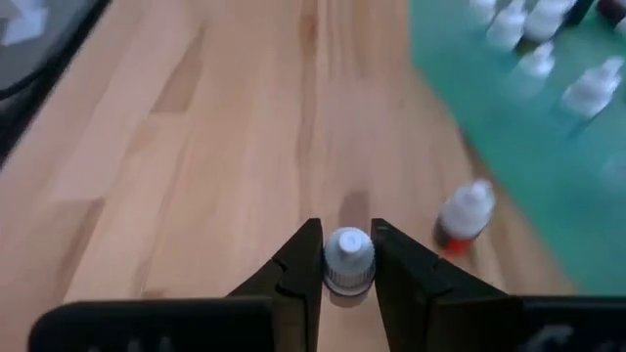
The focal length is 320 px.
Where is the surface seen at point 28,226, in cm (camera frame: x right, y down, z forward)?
(-18.2, 3.0, 19.8)

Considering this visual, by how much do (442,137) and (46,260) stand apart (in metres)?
0.244

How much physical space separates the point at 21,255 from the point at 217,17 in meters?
0.244

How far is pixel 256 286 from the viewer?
2.45 inches

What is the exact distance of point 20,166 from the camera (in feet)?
0.743

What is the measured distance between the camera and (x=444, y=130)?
0.640 ft

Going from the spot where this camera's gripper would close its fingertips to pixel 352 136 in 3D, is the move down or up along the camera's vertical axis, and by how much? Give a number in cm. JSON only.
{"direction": "up", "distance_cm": 4.5}

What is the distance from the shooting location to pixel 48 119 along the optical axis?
0.251 m

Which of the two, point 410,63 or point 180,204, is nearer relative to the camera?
point 180,204

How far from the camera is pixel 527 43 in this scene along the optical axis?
0.651 feet

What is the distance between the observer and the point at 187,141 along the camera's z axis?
220 millimetres

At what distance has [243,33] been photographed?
0.281 meters

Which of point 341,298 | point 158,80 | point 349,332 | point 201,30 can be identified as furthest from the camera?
point 201,30

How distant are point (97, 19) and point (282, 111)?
263mm

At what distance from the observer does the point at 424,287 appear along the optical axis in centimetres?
6.2

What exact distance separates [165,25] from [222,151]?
0.181 metres

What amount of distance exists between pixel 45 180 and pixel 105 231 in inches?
2.87

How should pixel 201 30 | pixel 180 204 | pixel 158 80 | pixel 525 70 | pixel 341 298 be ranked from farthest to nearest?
1. pixel 201 30
2. pixel 158 80
3. pixel 180 204
4. pixel 525 70
5. pixel 341 298

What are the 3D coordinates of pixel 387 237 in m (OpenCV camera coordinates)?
(0.019, 0.016, 0.088)

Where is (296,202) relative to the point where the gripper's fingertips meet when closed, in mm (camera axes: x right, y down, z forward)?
(-23, -4, 73)

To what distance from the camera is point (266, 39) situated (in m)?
0.272

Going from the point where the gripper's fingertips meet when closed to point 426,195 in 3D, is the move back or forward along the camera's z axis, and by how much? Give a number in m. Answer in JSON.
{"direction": "forward", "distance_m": 0.064}

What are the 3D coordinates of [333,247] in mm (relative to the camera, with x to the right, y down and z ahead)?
(4, 21, 94)

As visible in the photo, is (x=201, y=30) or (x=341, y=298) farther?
(x=201, y=30)

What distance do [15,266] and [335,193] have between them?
0.627 feet

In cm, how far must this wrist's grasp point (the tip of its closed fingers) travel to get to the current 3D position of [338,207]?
6.8
